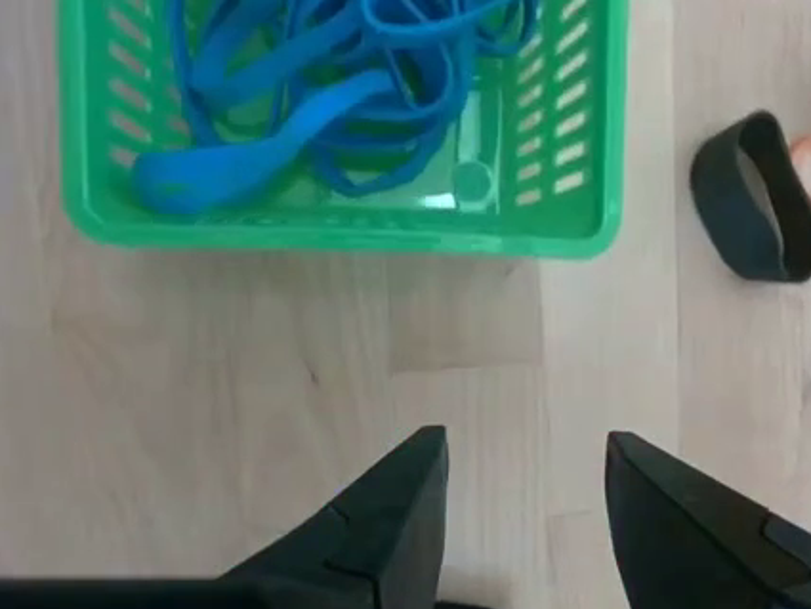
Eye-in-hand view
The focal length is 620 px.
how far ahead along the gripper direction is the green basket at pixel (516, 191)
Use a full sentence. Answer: Moving straight along its axis, the tool tip reaches the level of the green basket at pixel (516, 191) after 9.0 centimetres.
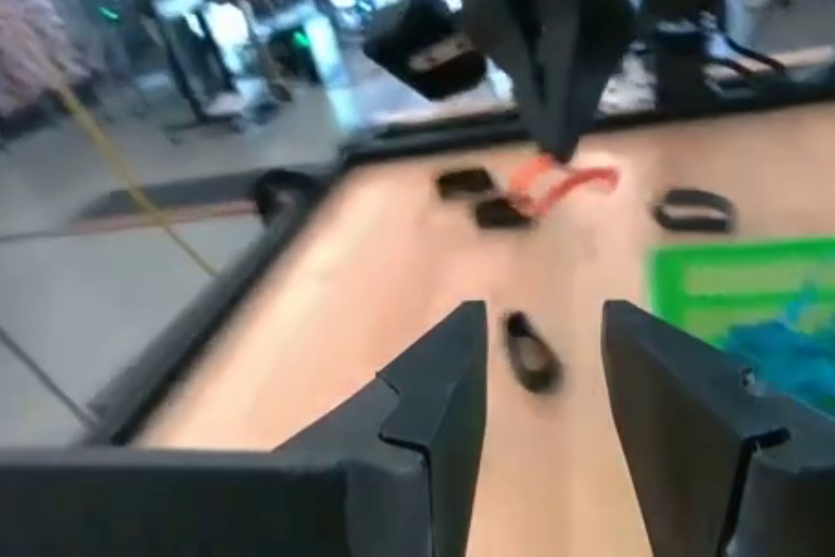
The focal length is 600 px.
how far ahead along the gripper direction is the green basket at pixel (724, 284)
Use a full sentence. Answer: Moving straight along its axis, the tool tip reaches the level of the green basket at pixel (724, 284) after 18.3 centimetres.
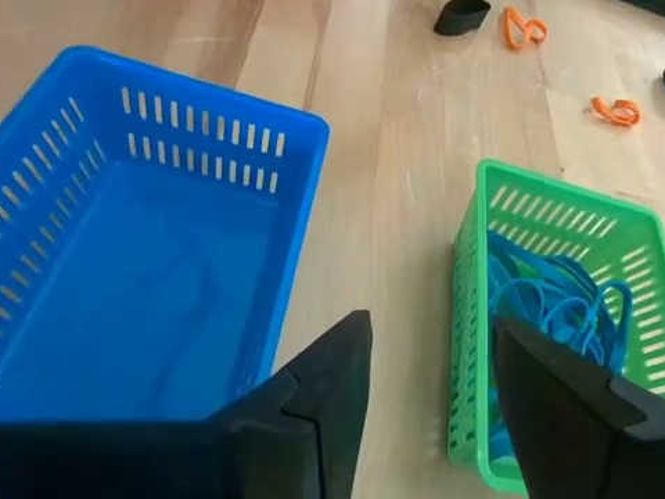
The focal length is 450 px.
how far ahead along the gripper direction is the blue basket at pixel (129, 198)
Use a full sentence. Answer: Moving straight along its axis, the tool tip reaches the level of the blue basket at pixel (129, 198) after 11.7 centimetres.
